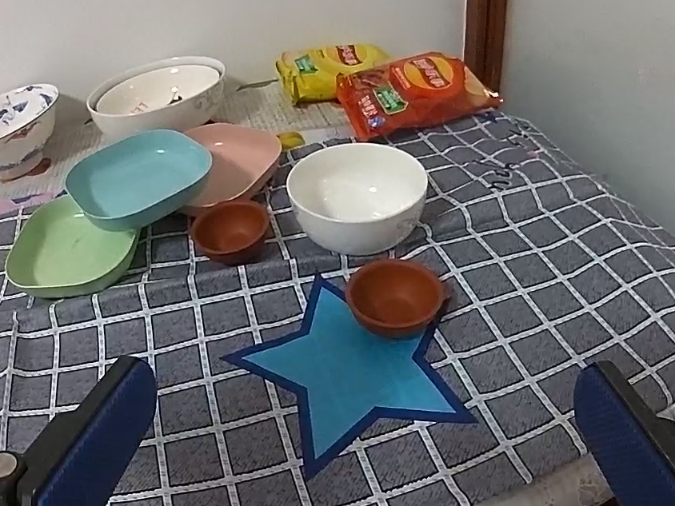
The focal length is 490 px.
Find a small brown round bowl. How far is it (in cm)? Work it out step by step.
Position in the image: (229, 234)
Endpoints: (193, 240), (268, 225)
Size in pixels = √((268 − 193)² + (240 − 225)²) = 76 px
Physical size ≈ 7.0 cm
Distance = focal length × physical size / size in pixels = 490 × 7.0 / 76 = 45.1 cm
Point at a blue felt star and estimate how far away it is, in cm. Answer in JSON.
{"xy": [349, 378], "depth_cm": 33.1}
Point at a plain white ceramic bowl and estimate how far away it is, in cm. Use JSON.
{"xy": [357, 198], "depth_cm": 46.3}
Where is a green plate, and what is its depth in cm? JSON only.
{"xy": [60, 256], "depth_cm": 42.7}
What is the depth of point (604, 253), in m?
0.41
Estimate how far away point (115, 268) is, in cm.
38.5
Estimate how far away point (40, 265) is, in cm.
41.6
